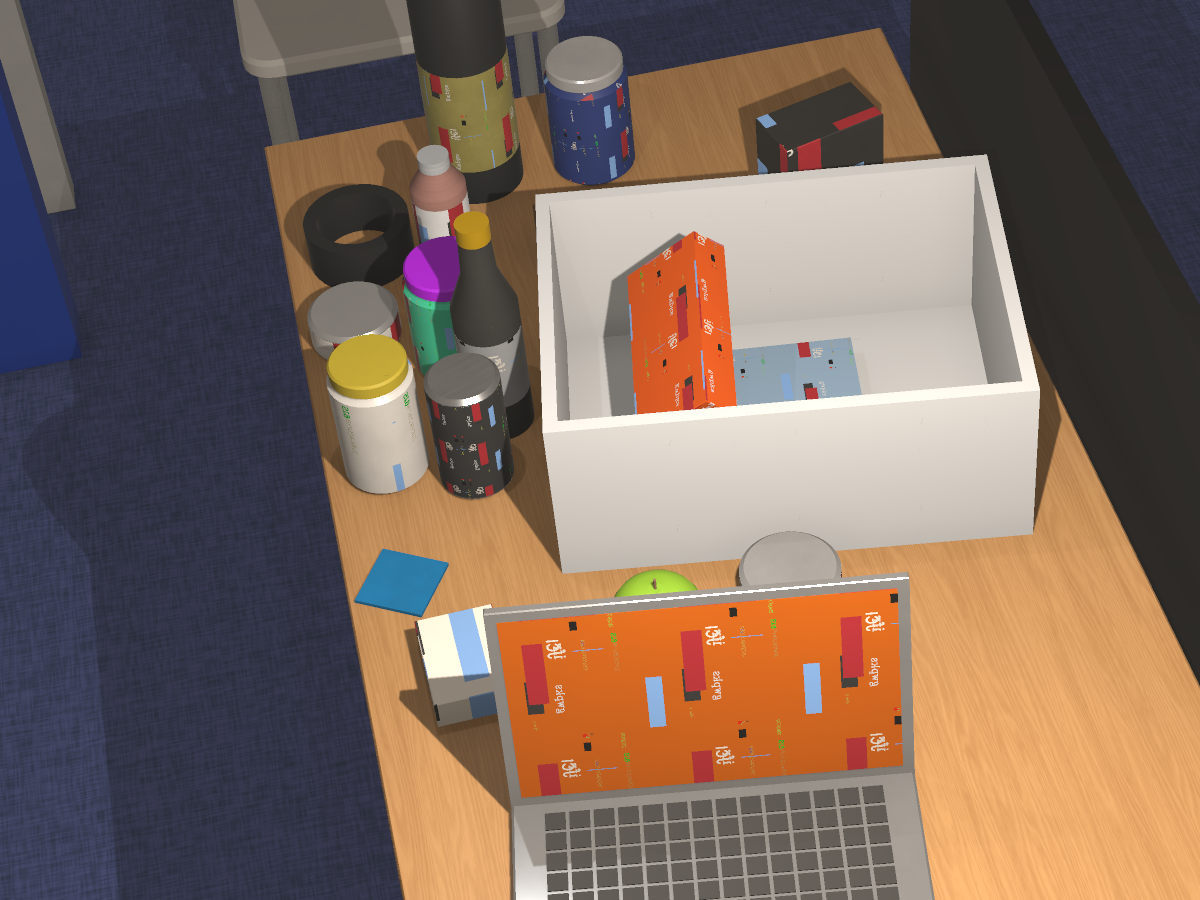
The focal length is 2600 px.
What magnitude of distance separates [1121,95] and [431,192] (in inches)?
72.08

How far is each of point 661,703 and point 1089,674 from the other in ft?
1.200

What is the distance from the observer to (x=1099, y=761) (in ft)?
6.665

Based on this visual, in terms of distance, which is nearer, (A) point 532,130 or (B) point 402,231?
(B) point 402,231

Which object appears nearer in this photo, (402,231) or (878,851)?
(878,851)

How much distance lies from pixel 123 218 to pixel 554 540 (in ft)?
6.271

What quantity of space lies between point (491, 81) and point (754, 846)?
0.846m

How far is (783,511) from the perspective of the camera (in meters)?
2.172

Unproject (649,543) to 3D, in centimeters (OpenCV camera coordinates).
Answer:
(4.2, 7.9, 219.4)

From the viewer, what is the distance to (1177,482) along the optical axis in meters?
2.143

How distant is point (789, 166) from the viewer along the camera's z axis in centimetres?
234.9

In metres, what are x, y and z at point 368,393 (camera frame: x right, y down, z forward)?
(-0.197, -0.048, 2.210)

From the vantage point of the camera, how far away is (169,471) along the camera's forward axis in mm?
3581

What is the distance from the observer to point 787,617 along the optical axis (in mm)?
1932

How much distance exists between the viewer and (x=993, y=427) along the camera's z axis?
211.1 cm

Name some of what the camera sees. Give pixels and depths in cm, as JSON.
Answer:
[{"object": "can", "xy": [352, 315], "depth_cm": 241.8}, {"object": "tile", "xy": [402, 582], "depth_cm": 222.0}]

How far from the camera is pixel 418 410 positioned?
2267mm
